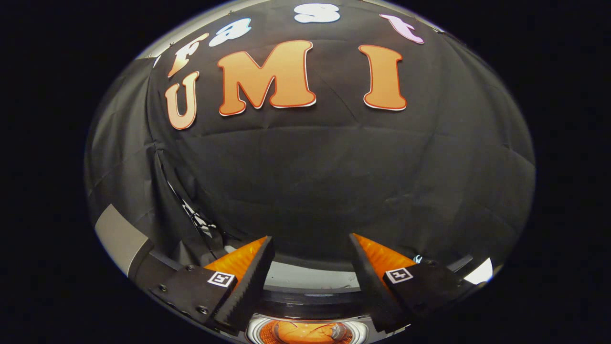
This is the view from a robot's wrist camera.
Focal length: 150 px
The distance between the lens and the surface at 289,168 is 604 millimetres.
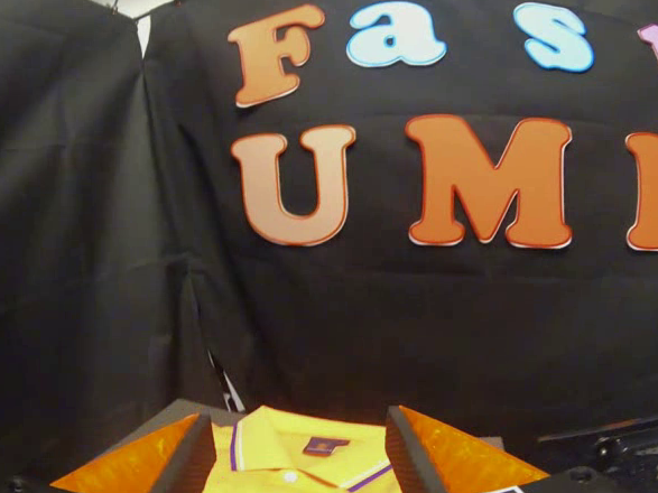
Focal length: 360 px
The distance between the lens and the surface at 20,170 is 526 millimetres.
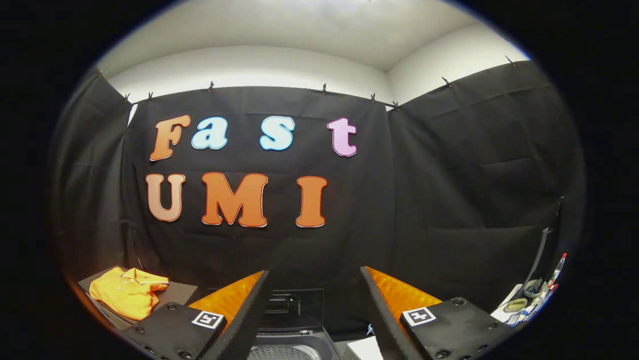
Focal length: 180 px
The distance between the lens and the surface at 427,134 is 1057 millimetres.
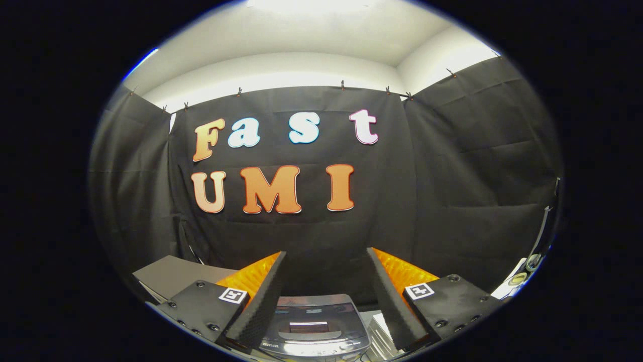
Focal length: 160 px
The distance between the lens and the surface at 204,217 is 914 millimetres.
